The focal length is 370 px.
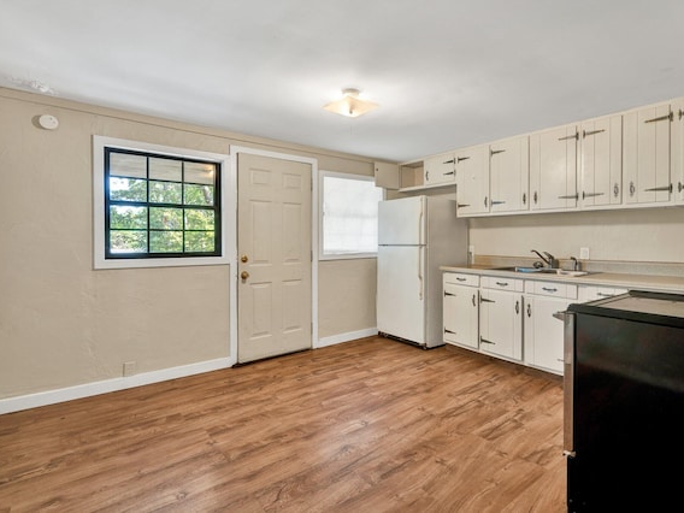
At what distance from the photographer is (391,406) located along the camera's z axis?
2777 millimetres

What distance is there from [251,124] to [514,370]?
336cm

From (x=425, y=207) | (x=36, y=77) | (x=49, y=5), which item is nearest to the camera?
(x=49, y=5)

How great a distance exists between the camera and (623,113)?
2.88 m

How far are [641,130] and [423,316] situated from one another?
2.54 m

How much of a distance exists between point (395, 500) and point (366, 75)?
2395mm

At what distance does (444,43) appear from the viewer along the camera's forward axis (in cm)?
196

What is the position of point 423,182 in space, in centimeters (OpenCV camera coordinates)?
(107, -97, 484)

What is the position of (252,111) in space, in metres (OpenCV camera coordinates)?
(-0.72, -1.18, 3.06)

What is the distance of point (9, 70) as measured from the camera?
7.92ft

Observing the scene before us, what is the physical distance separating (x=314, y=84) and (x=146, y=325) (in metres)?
2.42

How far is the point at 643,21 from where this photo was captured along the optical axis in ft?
5.58

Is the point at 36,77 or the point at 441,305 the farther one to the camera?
the point at 441,305

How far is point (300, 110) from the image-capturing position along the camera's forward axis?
3003mm

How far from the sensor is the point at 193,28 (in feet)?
6.18

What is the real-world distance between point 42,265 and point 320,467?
98.5 inches

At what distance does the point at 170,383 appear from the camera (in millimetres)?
3313

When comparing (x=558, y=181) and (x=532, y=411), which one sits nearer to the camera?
(x=532, y=411)

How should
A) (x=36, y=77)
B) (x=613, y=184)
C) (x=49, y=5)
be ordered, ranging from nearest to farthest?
(x=49, y=5) < (x=36, y=77) < (x=613, y=184)

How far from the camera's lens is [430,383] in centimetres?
319

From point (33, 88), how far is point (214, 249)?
5.68 ft

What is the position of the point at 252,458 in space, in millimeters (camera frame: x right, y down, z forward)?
(-512, 1160, 2171)

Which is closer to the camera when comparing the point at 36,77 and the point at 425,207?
the point at 36,77
